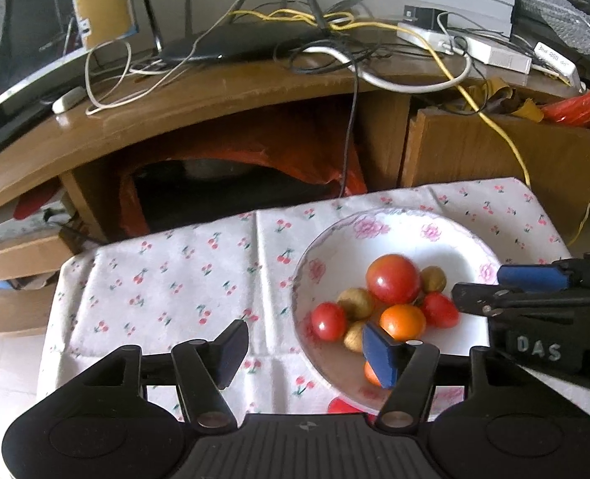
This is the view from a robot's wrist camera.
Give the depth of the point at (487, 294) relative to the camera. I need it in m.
0.140 m
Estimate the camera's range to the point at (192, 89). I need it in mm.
293 mm
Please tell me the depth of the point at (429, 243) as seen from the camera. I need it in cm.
26.4 cm
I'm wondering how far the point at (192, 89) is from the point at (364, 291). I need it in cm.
26.6 cm
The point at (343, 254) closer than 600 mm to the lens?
yes
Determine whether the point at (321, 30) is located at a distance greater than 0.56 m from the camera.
no
